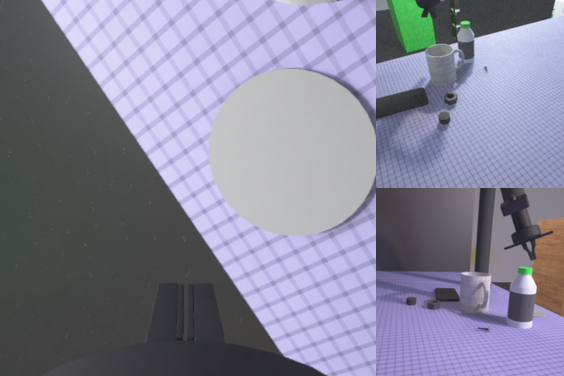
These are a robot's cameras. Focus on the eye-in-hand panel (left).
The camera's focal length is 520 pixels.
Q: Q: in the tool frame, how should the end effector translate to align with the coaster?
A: 5.3 cm right and 0.1 cm up
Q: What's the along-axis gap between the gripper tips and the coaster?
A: 12.9 cm
